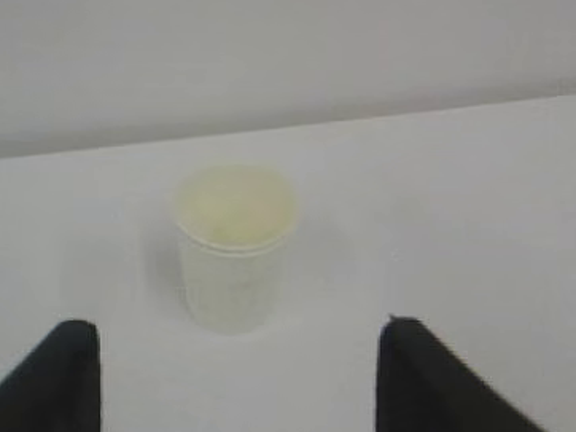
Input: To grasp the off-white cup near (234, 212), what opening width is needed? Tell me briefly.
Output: The estimated width of the off-white cup near (234, 212) is 5.6cm.
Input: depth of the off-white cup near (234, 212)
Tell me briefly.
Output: From where the picture was taken, the off-white cup near (234, 212) is about 47.5cm away.
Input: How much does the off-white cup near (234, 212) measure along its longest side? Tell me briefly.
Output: The real-world length of the off-white cup near (234, 212) comes to approximately 10.0cm.
